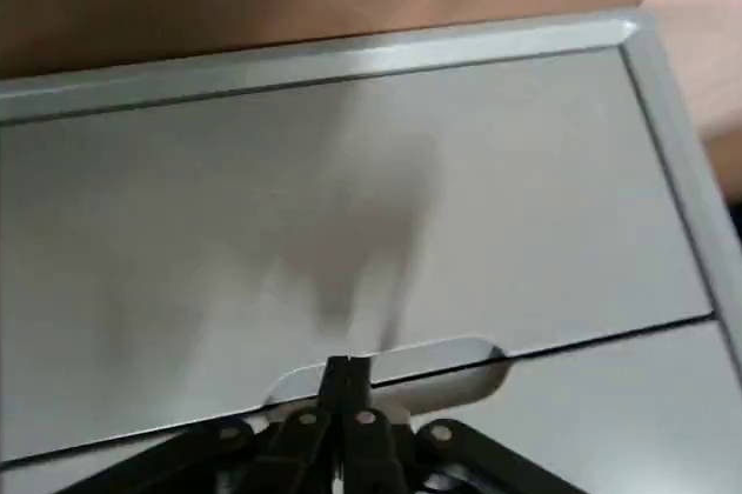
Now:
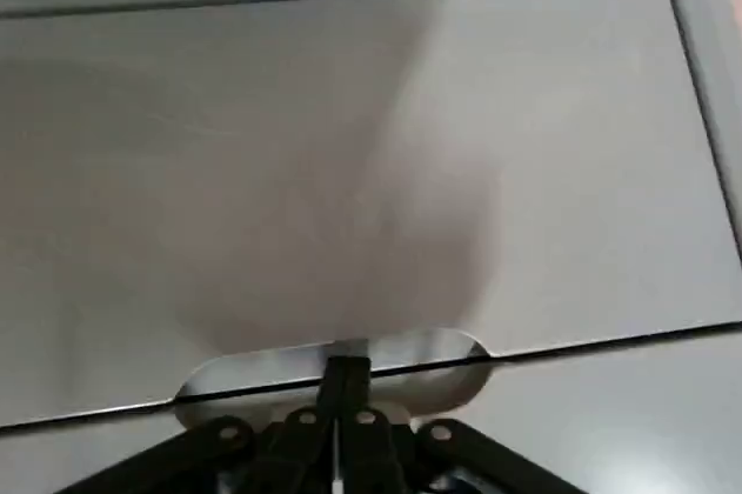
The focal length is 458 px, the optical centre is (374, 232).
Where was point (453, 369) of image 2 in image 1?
[475, 370]
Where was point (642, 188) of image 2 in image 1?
[615, 215]
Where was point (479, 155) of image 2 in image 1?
[485, 197]
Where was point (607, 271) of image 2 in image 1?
[593, 282]
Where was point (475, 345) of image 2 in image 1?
[493, 347]
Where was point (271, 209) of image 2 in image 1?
[325, 250]
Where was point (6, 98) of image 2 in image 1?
[110, 175]
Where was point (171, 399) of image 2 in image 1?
[257, 407]
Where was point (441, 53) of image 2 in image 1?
[449, 118]
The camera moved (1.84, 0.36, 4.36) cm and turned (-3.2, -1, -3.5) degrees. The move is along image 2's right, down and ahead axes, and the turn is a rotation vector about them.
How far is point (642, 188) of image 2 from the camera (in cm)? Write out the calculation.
Same point in image 1: (615, 215)
Lens distortion: small
With the camera's turn undone = (615, 215) rotated by (3.2, 1, 3.5) degrees = (627, 204)
Parallax in y = 204 − 188 = 16 px
Pixels from centre = 204 − 232 = -28 px
Depth = (focal length × move down − pixels from centre × move ahead) / parallax = (458 × 0.36 − (-28) × 4.36) / 16 = (164.88 − (-122.08)) / 16 = 286.96 / 16 = 17.9 cm
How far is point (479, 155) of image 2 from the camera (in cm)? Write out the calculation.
Same point in image 1: (485, 197)
Lens distortion: small
With the camera's turn undone = (485, 197) rotated by (3.2, 1, 3.5) degrees = (497, 178)
Parallax in y = 178 − 155 = 23 px
Pixels from centre = 178 − 232 = -54 px
Depth = (focal length × move down − pixels from centre × move ahead) / parallax = (458 × 0.36 − (-54) × 4.36) / 23 = (164.88 − (-235.44)) / 23 = 400.32 / 23 = 17.4 cm
